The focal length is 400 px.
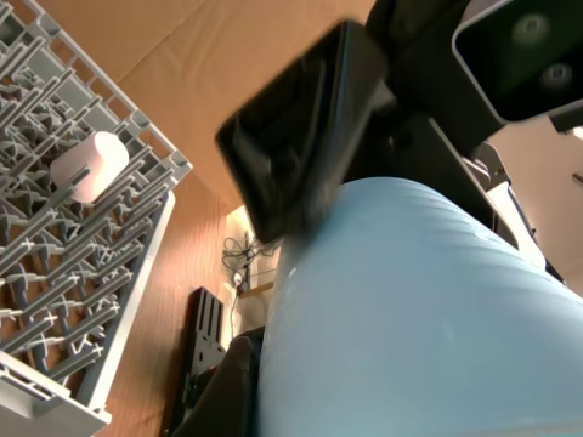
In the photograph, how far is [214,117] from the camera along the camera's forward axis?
2.850 ft

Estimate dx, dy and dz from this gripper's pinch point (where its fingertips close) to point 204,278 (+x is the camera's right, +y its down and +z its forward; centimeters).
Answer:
(-16.1, 8.2, 65.6)

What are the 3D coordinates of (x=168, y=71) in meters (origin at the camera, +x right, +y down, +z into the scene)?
(-0.257, -0.307, 0.804)

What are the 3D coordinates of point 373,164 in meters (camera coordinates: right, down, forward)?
(0.033, -0.022, 0.163)

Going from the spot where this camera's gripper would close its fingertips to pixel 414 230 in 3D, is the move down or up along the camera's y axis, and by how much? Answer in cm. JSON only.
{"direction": "up", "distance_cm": 3.2}

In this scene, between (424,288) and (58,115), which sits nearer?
(424,288)

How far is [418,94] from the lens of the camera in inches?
6.34

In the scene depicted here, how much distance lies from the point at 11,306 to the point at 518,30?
47.5cm

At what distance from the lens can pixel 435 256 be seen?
0.072 m

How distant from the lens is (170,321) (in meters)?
0.605

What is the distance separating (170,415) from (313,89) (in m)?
0.518

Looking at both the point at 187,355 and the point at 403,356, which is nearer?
the point at 403,356

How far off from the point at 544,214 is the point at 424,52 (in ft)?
15.619

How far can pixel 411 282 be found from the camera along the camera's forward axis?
0.067m

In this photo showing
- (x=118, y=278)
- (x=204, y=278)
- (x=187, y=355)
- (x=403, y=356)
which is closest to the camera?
(x=403, y=356)

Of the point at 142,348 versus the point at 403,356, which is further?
the point at 142,348

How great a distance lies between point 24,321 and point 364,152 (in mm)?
407

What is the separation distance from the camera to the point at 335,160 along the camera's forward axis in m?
0.096

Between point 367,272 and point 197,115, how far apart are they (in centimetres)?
85.2

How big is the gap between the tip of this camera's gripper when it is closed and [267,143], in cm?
7.0

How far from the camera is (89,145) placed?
0.493 m

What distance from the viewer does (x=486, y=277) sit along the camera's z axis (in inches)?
2.50

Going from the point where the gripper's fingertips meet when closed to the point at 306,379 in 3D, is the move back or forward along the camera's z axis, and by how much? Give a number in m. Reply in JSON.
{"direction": "back", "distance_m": 0.035}

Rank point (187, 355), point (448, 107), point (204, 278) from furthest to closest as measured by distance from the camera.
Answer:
point (204, 278) → point (187, 355) → point (448, 107)

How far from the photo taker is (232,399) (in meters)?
0.063

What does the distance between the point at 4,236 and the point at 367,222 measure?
1.532 feet

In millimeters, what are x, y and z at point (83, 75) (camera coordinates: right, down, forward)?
(-335, -229, 608)
